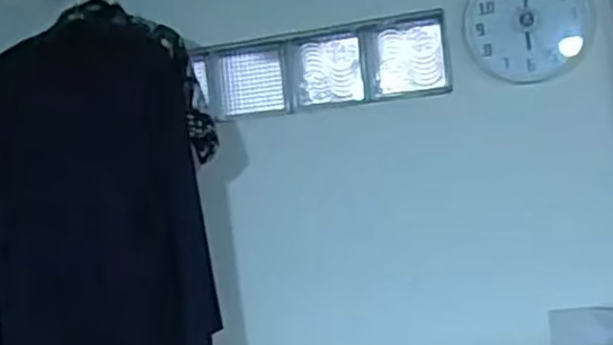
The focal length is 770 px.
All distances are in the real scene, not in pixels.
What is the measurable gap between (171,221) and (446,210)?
62.2cm

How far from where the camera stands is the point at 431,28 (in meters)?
1.717

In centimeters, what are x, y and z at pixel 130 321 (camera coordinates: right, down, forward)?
(-35.6, 30.2, 154.3)

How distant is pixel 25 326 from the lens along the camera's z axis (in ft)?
4.977

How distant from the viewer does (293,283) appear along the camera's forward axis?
5.999 ft

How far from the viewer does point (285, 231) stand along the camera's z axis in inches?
71.81

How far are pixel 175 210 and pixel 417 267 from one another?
1.916ft

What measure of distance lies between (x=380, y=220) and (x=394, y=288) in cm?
16.3

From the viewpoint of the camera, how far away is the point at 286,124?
71.01 inches

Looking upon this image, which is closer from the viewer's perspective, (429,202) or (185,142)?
(185,142)

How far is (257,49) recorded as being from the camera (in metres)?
1.843

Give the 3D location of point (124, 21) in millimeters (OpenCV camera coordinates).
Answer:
(-393, -324, 1651)

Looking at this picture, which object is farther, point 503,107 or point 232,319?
point 232,319

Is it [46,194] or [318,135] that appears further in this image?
[318,135]

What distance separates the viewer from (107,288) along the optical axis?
5.031 ft

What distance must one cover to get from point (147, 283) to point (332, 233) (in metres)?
0.474

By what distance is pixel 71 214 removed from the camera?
4.938 feet

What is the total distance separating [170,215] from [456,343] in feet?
2.323

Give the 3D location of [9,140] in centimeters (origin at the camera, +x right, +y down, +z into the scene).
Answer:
(-60.2, -6.5, 155.1)

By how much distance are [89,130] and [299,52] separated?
53.8cm

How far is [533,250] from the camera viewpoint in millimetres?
1668
